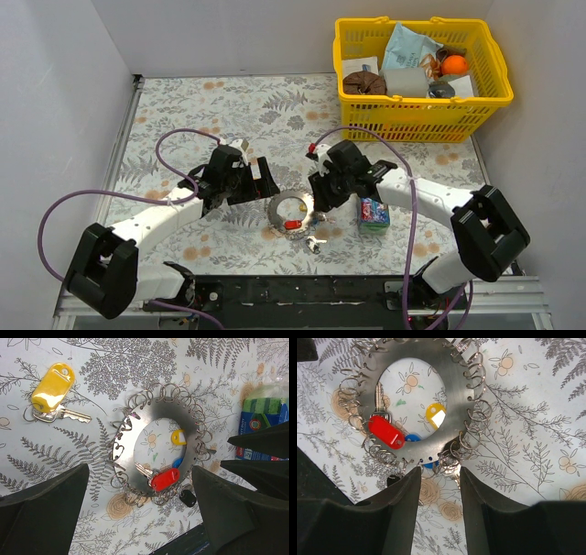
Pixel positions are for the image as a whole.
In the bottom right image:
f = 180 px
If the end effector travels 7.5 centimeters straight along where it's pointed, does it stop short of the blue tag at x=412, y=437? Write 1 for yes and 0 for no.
0
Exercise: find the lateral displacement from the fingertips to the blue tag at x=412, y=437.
Approximately 3.3 centimeters left.
